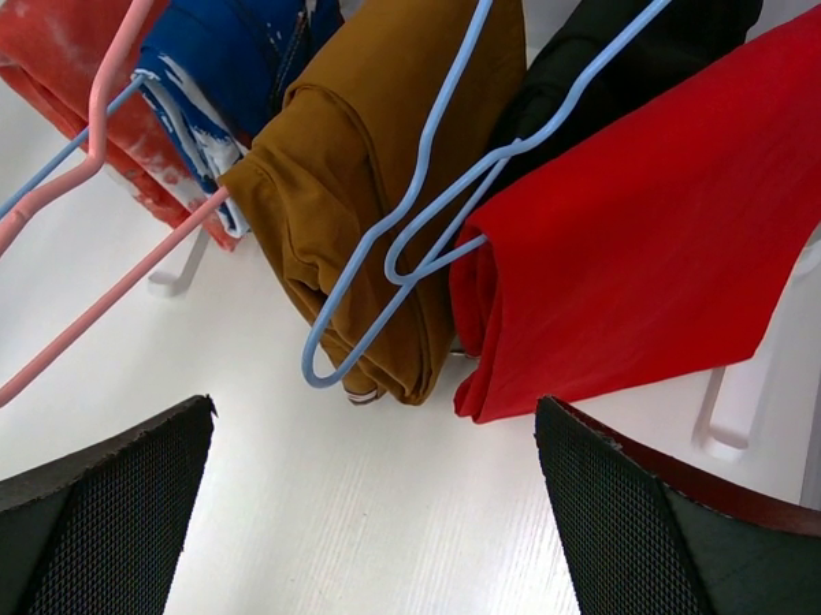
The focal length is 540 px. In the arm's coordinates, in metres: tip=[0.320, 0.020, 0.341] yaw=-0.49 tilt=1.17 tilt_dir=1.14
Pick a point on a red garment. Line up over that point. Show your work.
Red garment: pixel (636, 260)
Where the gripper would land: (434, 466)
Error right in the image ≈ 0.112 m
Error up in the image ≈ 0.083 m
Image right, in the arm's axes = (cos(yaw), sin(yaw)) = (cos(-0.49), sin(-0.49)) = (0.882, -0.471)
Image up, in the arm's axes = (-sin(yaw), cos(yaw)) = (0.471, 0.882)
Move = error right × image right + error up × image up = 0.112 × (0.882, -0.471) + 0.083 × (0.471, 0.882) = (0.138, 0.020) m
New position = tip + move = (0.320, 0.020) + (0.138, 0.020) = (0.458, 0.040) m
Distance to move = √(0.138² + 0.020²) = 0.139 m
Lined up to begin with (within 0.02 m)? 0.139 ≥ 0.02, so no
